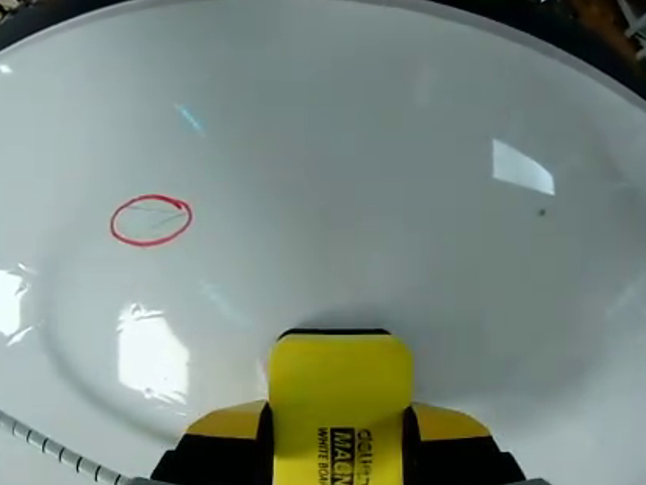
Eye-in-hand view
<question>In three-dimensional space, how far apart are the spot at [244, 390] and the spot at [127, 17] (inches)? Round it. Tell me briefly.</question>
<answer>Around 9 inches.</answer>
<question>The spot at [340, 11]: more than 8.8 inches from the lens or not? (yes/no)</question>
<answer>No</answer>
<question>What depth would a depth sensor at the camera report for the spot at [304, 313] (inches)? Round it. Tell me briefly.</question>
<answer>The spot at [304, 313] sits about 5 inches away.</answer>
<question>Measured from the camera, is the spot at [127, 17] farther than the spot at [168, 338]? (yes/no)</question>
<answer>Yes</answer>
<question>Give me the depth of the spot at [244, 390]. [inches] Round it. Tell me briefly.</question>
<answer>About 5 inches from the camera.</answer>
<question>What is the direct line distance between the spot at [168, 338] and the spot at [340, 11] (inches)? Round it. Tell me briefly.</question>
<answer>roughly 7 inches</answer>
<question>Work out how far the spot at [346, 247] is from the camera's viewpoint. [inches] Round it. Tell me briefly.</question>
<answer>Its depth is about 5 inches.</answer>
